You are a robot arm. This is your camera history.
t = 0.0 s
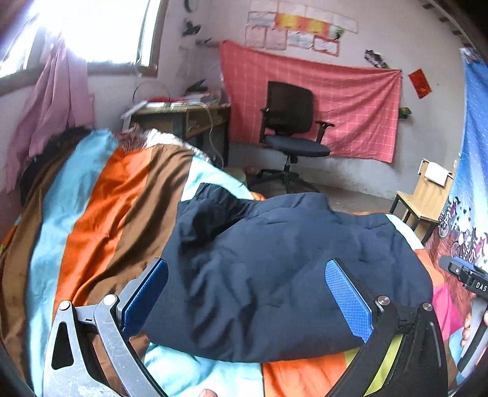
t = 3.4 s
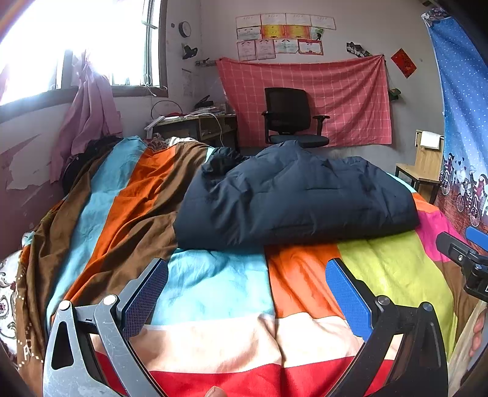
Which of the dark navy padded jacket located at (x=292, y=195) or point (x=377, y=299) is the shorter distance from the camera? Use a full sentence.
Comparing the dark navy padded jacket located at (x=292, y=195) and point (x=377, y=299), the smaller distance from the camera belongs to point (x=377, y=299).
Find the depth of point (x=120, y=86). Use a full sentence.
Relative to the camera, point (x=120, y=86) sits at a depth of 71.2 cm.
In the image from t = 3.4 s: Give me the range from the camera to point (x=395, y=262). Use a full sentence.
Judging by eye, point (x=395, y=262) is 24.0 cm from the camera.
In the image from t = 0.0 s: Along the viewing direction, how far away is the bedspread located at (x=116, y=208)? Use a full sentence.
Looking through the camera, the bedspread located at (x=116, y=208) is about 41.0 cm away.
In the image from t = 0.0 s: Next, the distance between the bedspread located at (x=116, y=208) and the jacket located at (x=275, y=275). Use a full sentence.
Measured in 3D, the distance from the bedspread located at (x=116, y=208) to the jacket located at (x=275, y=275) is 42.4 cm.
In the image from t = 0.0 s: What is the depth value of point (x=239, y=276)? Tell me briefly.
Point (x=239, y=276) appears at a camera distance of 23.4 cm.
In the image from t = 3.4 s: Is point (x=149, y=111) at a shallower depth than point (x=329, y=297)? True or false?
False.
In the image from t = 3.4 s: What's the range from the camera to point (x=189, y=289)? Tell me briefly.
The z-distance from the camera to point (x=189, y=289) is 26.8 cm.
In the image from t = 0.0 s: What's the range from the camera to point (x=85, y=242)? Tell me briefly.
The camera sees point (x=85, y=242) at a depth of 29.2 cm.
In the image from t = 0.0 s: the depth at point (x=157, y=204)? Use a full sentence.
Judging by eye, point (x=157, y=204) is 43.9 cm from the camera.
